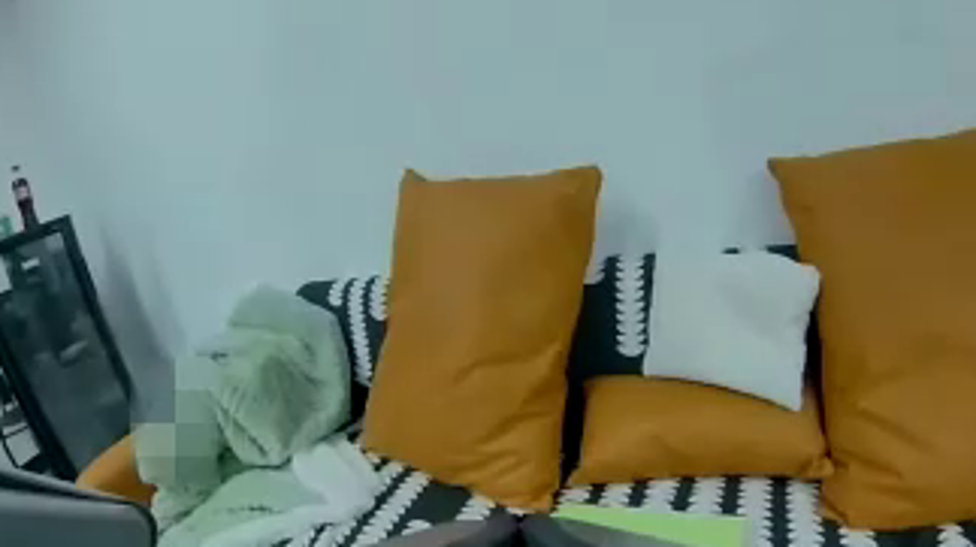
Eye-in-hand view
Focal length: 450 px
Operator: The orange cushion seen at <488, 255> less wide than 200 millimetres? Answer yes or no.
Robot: no
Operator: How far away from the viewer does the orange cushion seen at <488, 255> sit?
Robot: Maybe 659 millimetres.
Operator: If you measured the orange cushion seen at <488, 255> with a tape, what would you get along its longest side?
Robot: I'd guess 476 millimetres.
